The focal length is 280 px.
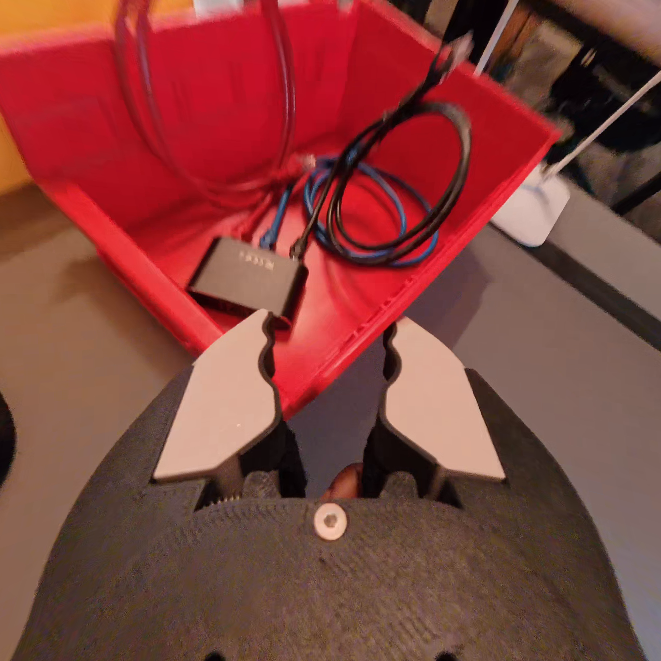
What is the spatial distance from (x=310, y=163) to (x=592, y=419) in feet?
1.11

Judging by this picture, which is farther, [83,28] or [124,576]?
[83,28]

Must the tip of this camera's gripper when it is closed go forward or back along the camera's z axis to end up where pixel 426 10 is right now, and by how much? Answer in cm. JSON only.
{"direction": "forward", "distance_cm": 144.4}

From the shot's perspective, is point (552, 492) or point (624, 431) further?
point (624, 431)

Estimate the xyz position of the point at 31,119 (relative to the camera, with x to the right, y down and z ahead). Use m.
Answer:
(-0.151, -0.107, 0.140)

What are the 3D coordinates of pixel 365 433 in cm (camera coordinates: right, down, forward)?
(2.4, 7.2, 19.4)

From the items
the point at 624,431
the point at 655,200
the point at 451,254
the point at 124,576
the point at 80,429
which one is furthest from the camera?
the point at 655,200

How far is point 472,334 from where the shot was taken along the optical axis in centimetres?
25.0

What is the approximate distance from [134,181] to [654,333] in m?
0.52

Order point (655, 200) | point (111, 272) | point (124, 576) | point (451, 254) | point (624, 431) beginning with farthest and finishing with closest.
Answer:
point (655, 200), point (624, 431), point (111, 272), point (451, 254), point (124, 576)

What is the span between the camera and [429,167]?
273mm

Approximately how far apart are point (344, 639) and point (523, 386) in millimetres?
260

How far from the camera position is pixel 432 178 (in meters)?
0.28

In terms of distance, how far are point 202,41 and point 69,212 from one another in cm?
13.3

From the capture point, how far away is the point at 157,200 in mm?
216

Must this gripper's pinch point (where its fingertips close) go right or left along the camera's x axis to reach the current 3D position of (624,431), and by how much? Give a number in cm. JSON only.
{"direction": "right", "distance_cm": 25.7}

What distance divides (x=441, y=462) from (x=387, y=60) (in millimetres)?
326

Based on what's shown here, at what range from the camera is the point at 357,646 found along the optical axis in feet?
0.12

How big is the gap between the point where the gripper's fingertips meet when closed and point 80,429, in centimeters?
15.9

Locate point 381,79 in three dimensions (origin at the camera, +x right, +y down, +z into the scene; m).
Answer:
(0.047, -0.232, 0.257)

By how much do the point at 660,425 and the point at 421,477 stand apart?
0.34 m

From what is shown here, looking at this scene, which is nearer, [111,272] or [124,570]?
[124,570]

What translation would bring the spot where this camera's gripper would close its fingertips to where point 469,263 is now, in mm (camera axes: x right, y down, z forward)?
(144, -61, 142)

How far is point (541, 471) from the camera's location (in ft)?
0.20

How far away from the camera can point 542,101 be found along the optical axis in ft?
7.25

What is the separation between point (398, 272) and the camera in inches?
10.06

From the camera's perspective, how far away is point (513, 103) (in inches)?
8.38
